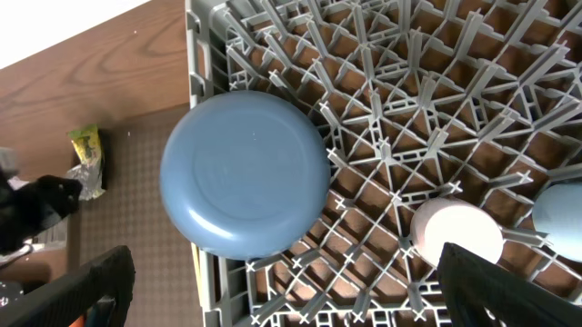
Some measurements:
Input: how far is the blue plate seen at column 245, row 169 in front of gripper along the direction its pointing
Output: Looks like 20.2 cm.
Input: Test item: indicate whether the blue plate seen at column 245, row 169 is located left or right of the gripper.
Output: My answer: left.
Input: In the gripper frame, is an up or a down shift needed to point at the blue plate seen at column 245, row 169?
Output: It's down in the gripper's frame.
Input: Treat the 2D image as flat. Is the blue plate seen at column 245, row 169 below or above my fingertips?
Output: In the 2D image, the blue plate seen at column 245, row 169 is above the fingertips.
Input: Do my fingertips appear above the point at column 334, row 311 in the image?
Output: Yes.
